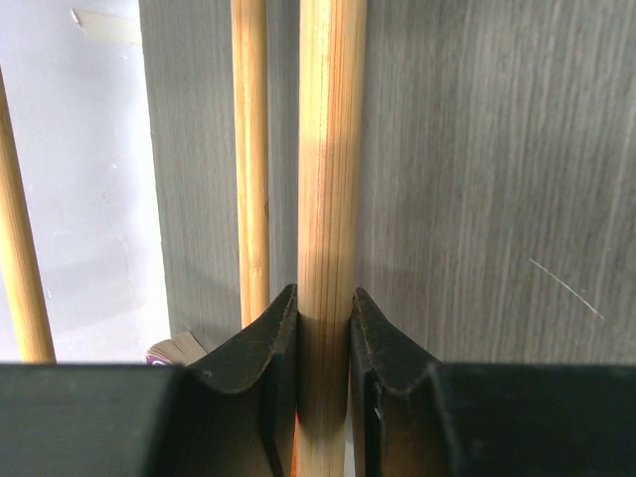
Pixel [112, 48] lies at roughly 35 cm from the camera.
Between pixel [520, 291] and pixel [246, 351], the one that lies farther from the camera is pixel [520, 291].
The z-distance from the camera to pixel [90, 359] is 39 cm.
Judging by eye, pixel [452, 246] is 18 cm from the camera.
Pixel [611, 402] has a depth from the camera of 3 cm.
Measured from the camera, pixel [260, 167] is 20 cm away.
